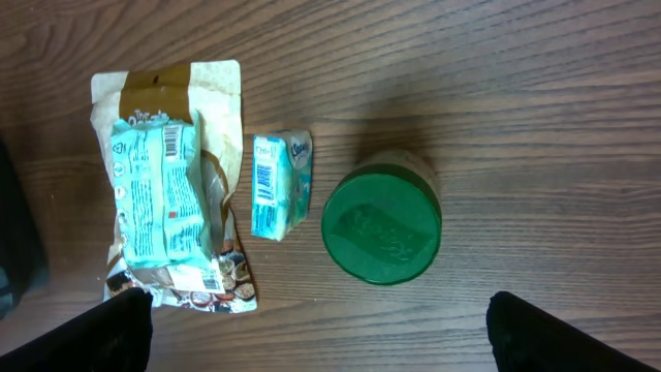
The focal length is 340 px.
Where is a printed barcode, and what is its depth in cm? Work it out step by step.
Position in the image: (172, 129)
Endpoints: (172, 125), (172, 158)
Size in the image = 158 − 125 = 33 px
Physical size ≈ 2.7 cm
Depth = focal length × physical size ÷ size in the image = 340 × 2.7 ÷ 33 = 27.8 cm
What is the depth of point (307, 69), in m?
0.254
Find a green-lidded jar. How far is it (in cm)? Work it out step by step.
Position in the image: (382, 210)
Endpoints: (322, 231), (439, 207)
Size in the image = √((439 − 322)² + (231 − 207)²) = 119 px
Physical size ≈ 6.5 cm
Depth = focal length × physical size ÷ size in the image = 340 × 6.5 ÷ 119 = 18.6 cm
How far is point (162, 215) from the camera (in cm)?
26.6
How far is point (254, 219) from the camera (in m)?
0.242
